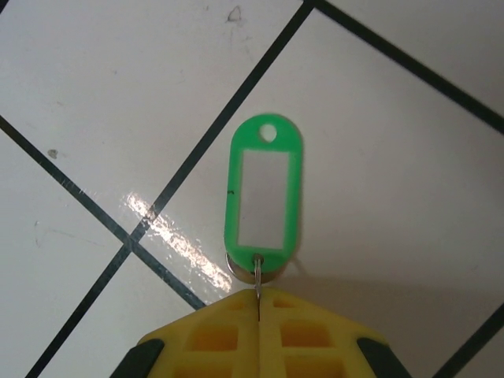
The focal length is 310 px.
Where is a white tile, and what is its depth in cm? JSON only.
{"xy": [57, 248], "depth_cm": 11.4}
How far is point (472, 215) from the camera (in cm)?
8.8
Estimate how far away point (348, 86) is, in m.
0.09
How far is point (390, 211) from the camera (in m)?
0.09
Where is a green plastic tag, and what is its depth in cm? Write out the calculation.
Position in the image: (247, 141)
Endpoints: (259, 253), (268, 114)
Size in the image = √((268 - 259)² + (253 - 114)²) = 139 px
True size ≈ 4.4 cm
Depth = focal length × true size / size in the image = 310 × 4.4 / 139 = 9.8 cm
